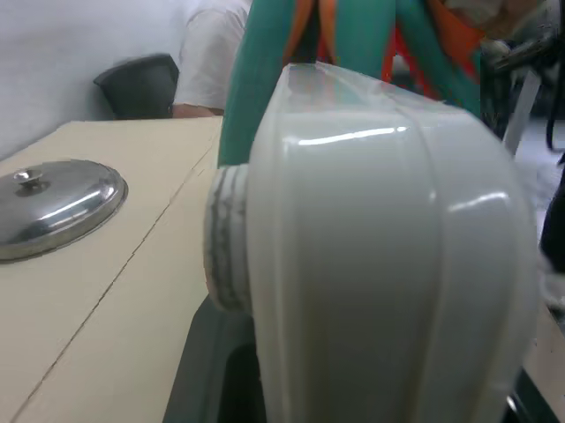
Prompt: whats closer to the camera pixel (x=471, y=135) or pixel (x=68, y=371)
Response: Pixel (x=471, y=135)

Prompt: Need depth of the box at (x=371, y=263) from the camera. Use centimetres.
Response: 4.9 cm

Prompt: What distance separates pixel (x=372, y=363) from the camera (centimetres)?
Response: 5.1 cm

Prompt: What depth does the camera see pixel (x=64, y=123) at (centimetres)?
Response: 76.7 cm

